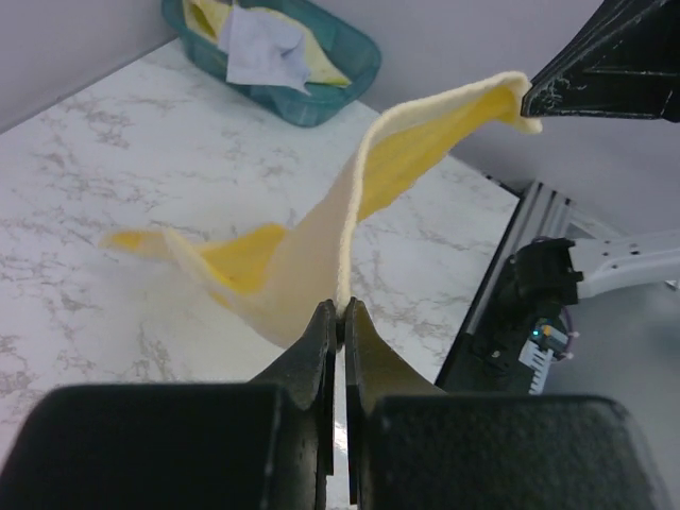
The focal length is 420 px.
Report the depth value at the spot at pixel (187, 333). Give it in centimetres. 51.1 cm.
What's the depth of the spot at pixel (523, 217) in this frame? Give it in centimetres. 74.5 cm.
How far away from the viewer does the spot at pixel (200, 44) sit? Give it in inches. 27.1 in.
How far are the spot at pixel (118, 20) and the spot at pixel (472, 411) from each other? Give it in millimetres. 835 mm.
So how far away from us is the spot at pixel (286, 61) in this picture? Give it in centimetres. 71.6 cm.
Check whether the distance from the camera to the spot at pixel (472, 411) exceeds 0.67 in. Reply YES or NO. YES.
